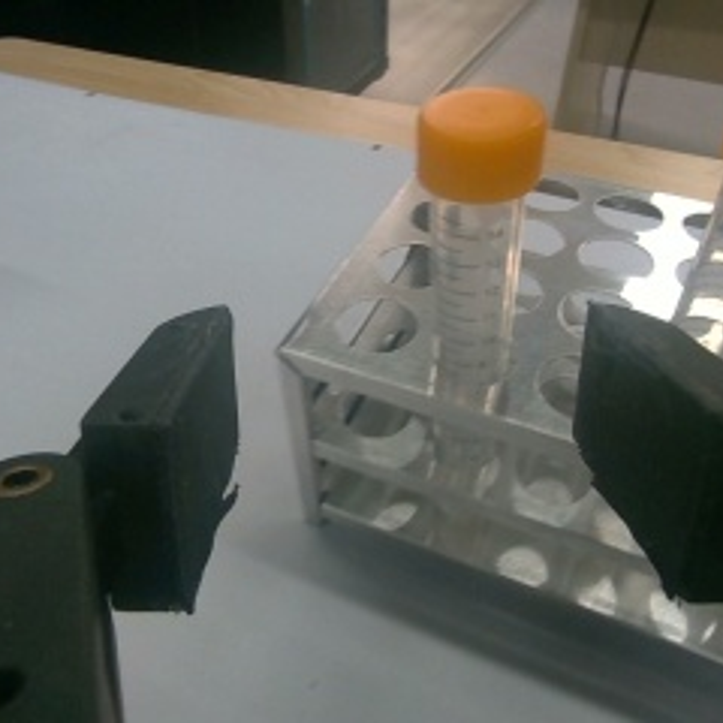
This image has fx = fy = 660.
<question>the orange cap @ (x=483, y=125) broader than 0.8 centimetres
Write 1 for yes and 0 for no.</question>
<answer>1</answer>
